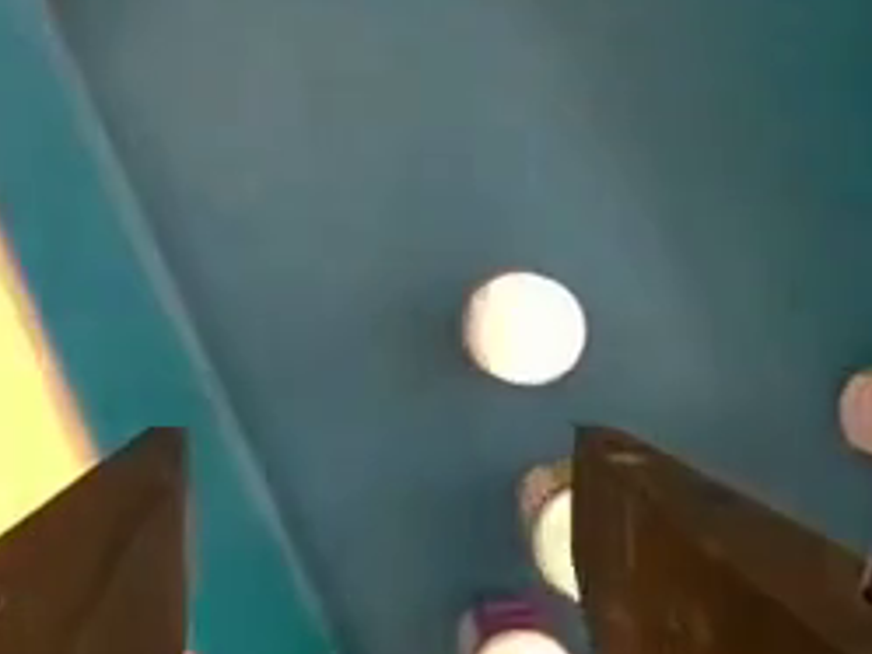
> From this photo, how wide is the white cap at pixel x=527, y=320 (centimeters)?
2.0 cm.
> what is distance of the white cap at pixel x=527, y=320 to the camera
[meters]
0.182 m.
